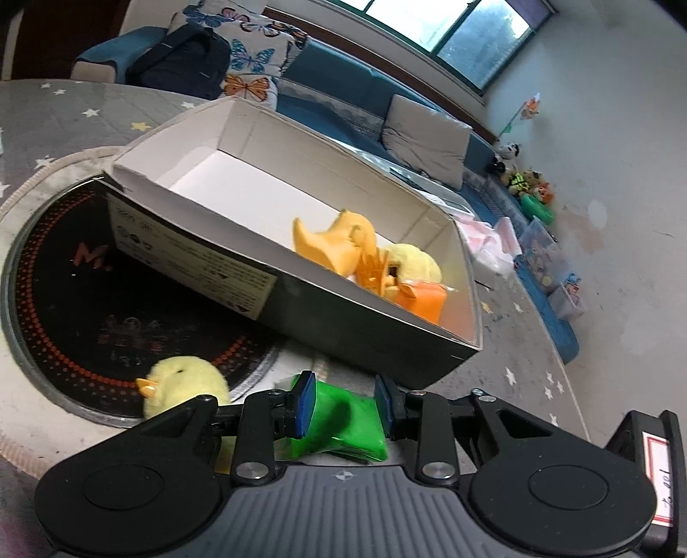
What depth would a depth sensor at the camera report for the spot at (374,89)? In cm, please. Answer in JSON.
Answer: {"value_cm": 150.2}
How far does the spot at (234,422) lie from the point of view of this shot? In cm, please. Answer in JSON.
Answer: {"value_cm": 9.0}
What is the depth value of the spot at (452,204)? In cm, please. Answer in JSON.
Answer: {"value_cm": 47.7}
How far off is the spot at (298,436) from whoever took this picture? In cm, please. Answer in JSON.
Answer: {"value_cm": 10.3}
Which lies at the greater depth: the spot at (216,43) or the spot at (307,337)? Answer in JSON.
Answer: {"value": "spot at (216,43)"}
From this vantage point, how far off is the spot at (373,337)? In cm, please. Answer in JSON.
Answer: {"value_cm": 19.5}
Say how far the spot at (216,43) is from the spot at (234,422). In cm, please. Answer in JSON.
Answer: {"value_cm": 132.1}
